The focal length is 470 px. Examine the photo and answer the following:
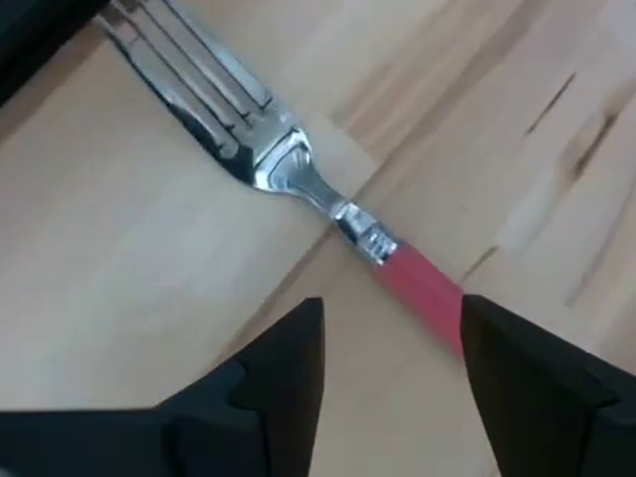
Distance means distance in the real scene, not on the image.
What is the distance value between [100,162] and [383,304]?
0.09 meters

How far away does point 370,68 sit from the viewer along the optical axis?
143mm

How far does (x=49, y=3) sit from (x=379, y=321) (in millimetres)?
126

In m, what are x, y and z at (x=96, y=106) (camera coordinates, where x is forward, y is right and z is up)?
(0.136, -0.062, 0.037)

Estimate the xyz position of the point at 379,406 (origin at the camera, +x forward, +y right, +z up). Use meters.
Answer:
(0.141, 0.019, -0.051)

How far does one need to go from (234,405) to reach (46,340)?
0.10 metres

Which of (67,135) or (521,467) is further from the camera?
(67,135)

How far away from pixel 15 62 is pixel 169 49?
40 mm

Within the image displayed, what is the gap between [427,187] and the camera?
14.4cm

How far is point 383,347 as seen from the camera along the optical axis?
142 millimetres

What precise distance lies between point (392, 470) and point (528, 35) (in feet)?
0.47

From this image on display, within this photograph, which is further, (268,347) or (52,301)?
(52,301)

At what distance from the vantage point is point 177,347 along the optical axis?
5.38 inches

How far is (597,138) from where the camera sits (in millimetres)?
148

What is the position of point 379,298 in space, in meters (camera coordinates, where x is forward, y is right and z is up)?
(0.142, 0.019, -0.018)

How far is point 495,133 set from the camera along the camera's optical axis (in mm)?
146

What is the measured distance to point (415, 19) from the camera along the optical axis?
14.4 cm

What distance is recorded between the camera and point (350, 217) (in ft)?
0.46

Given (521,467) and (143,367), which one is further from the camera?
(143,367)

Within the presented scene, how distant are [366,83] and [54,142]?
0.09 metres

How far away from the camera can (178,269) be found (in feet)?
0.45
